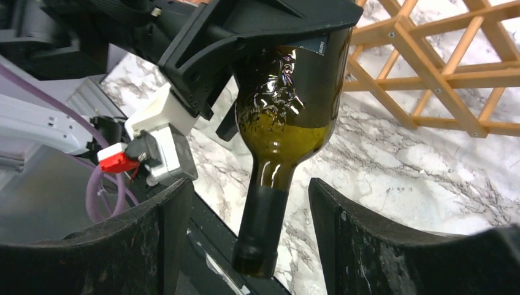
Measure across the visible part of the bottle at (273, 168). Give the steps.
True size ≈ 15.1 cm
Opposite edges: (257, 277), (293, 46)
Size in the image = sqrt((293 - 257)^2 + (277 - 46)^2) = 234 px
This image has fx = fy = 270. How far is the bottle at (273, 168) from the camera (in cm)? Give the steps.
Distance = focal length * true size / size in the image = 270 * 15.1 / 234 = 17.4 cm
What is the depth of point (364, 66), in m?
0.534
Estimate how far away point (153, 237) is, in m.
0.093
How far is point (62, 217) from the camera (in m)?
0.629
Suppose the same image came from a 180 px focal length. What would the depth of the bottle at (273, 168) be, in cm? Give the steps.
Distance = focal length * true size / size in the image = 180 * 15.1 / 234 = 11.6 cm
